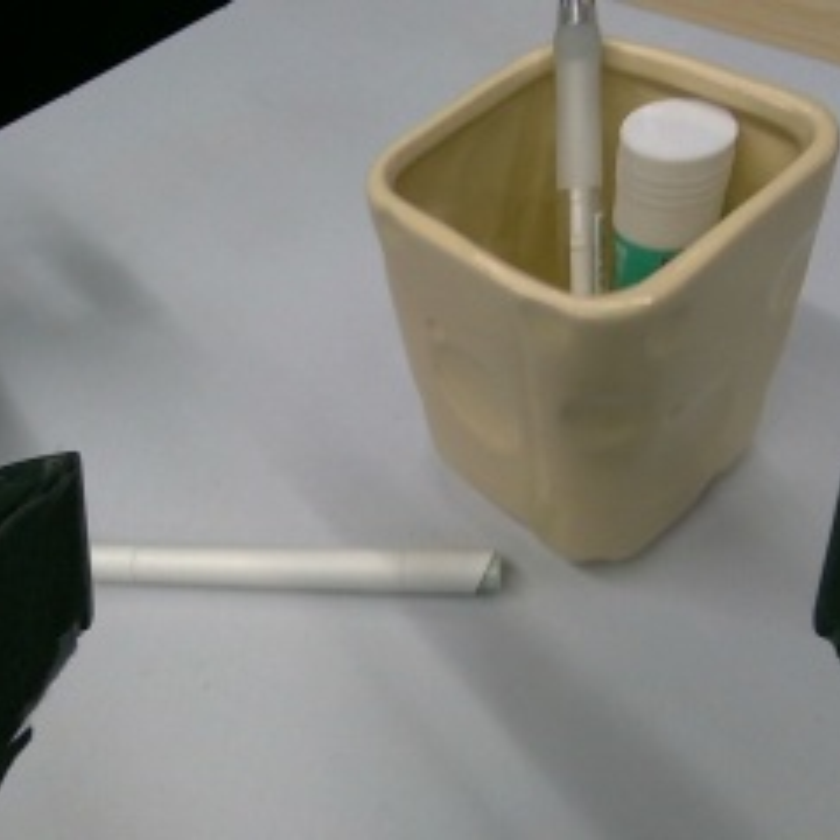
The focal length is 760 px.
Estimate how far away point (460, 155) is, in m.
0.194
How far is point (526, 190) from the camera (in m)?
0.219
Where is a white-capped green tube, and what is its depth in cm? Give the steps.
Pixel: (663, 183)
Opposite edges: (618, 191), (722, 199)
Apparent span = sqrt((722 - 618)^2 + (199 - 191)^2) = 104 px
True span ≈ 2.3 cm
Depth = focal length * true span / apparent span = 760 * 2.3 / 104 = 16.8 cm
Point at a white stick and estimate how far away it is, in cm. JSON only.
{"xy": [292, 572], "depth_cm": 23.3}
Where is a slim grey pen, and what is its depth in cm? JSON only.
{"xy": [579, 145], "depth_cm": 18.9}
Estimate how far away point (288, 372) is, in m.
0.299
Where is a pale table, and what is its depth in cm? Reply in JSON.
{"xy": [211, 264], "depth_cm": 35.4}
